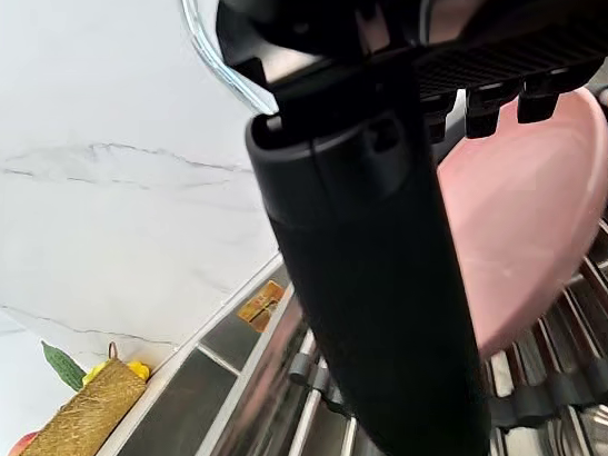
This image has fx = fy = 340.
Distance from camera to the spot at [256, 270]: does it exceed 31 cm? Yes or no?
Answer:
yes
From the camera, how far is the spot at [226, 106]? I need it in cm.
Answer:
Close to 44.9 cm.
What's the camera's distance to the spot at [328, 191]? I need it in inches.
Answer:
Approximately 1.9 in.
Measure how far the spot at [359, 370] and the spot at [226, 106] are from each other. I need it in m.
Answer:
Around 0.443 m, point to point.
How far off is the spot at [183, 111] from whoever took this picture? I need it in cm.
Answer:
46.0 cm from the camera.
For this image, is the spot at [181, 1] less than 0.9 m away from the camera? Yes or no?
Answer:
yes
